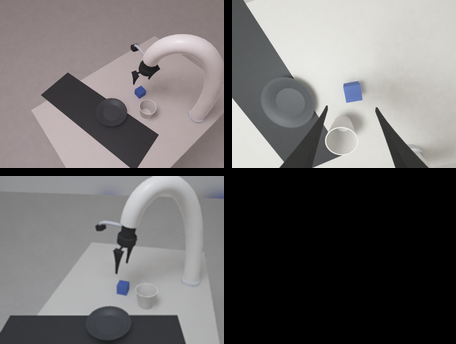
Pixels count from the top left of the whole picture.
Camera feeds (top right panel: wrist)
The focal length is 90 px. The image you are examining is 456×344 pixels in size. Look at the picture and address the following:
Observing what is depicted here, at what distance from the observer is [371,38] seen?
0.28m

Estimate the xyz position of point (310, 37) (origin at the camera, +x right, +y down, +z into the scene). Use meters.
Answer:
(-0.100, -0.139, 0.282)

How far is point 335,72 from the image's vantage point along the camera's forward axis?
0.30 meters

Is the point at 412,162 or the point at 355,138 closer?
the point at 412,162

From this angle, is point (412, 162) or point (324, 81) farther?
point (324, 81)

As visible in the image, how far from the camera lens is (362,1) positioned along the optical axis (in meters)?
0.26

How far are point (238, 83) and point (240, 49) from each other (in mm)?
114

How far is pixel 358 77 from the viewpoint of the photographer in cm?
30.5

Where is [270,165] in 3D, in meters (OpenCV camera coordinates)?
(-0.298, 0.330, 0.388)

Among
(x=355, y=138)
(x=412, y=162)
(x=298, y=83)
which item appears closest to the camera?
(x=412, y=162)

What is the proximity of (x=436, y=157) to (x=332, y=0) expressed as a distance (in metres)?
0.65

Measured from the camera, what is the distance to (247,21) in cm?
27.5

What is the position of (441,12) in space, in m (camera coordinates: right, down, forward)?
(0.271, -0.199, 0.262)

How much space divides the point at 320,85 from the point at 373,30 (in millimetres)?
231

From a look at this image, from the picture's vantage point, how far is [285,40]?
285 millimetres

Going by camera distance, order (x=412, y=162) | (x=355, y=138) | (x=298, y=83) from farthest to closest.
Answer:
(x=298, y=83)
(x=355, y=138)
(x=412, y=162)

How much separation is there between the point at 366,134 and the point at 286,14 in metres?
0.46

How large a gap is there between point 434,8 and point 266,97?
0.56 meters

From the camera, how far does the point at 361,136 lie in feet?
1.15

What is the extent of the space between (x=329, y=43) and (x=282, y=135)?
374 millimetres

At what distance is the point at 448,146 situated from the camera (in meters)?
0.35

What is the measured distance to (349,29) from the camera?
27.6 centimetres
